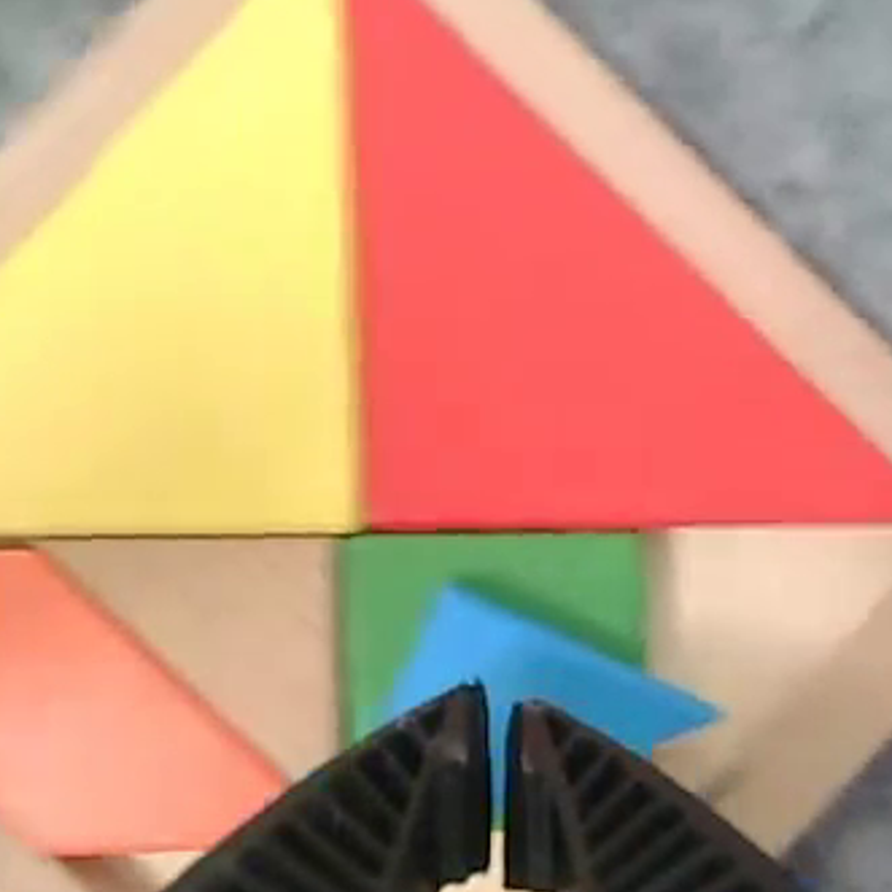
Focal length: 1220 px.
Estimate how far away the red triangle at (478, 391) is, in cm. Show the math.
Real span: about 4.6 cm
Edge pixels: (370, 502), (644, 224)
Apparent span = sqrt((644 - 370)^2 + (502 - 224)^2) = 390 px
Depth = focal length * real span / apparent span = 1220 * 4.6 / 390 = 14.4 cm
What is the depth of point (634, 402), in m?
0.144
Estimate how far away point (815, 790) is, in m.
0.149
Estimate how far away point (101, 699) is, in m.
0.143
